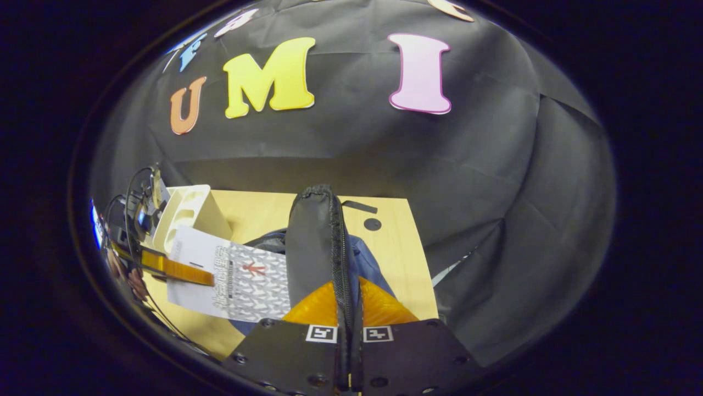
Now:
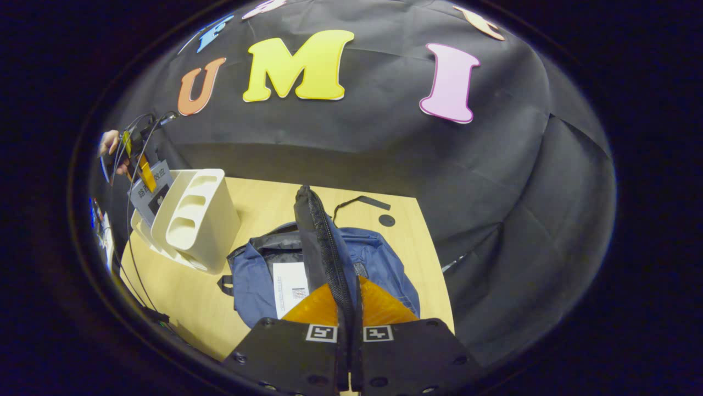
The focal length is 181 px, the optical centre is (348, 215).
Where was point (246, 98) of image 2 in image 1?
[228, 114]
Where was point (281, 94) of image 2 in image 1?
[258, 108]
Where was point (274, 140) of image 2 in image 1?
[258, 152]
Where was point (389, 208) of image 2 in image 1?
[376, 211]
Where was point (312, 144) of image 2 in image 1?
[292, 154]
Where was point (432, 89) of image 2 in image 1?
[401, 83]
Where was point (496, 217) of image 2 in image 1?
[496, 213]
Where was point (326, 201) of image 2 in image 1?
hidden
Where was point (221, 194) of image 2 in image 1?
[209, 208]
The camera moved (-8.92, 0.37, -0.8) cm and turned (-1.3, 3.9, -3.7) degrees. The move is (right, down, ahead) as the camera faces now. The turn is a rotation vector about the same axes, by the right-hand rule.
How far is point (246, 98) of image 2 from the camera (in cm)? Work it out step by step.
Match in image 1: (228, 114)
Lens distortion: too large to triangulate
Depth by eye ≈ 43.0 cm
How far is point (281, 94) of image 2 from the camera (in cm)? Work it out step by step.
Match in image 1: (258, 108)
Lens distortion: too large to triangulate
Depth by eye ≈ 42.7 cm
